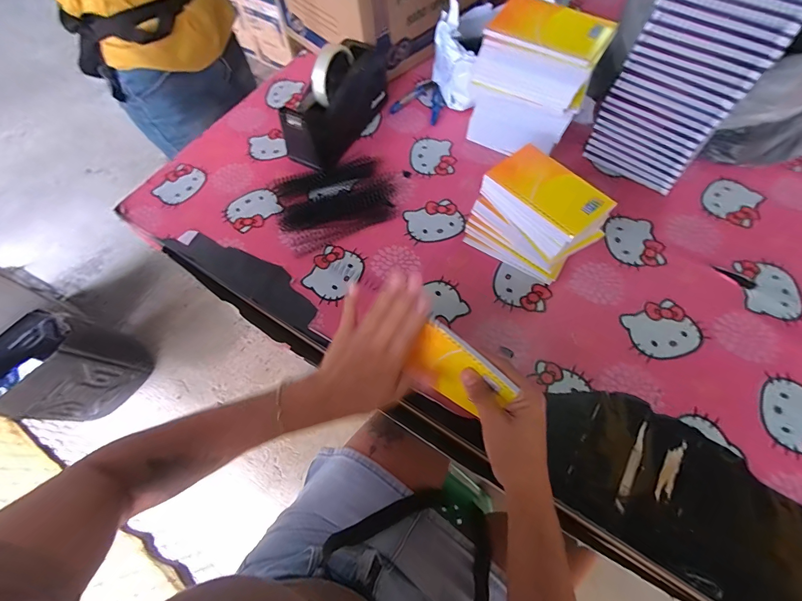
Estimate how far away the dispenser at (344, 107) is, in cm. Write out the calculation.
Edge pixels: (378, 44), (293, 161)
Real size ≈ 22.6 cm
Apparent size = sqrt((378 - 293)^2 + (161 - 44)^2) = 145 px
Focal length ≈ 370 px
Distance from the camera = focal length * real size / apparent size = 370 * 22.6 / 145 = 57.7 cm
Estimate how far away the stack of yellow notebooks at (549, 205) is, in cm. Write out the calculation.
Edge pixels: (487, 171), (594, 243)
Real size ≈ 16.1 cm
Apparent size = sqrt((594 - 487)^2 + (243 - 171)^2) = 129 px
Distance from the camera = focal length * real size / apparent size = 370 * 16.1 / 129 = 46.2 cm
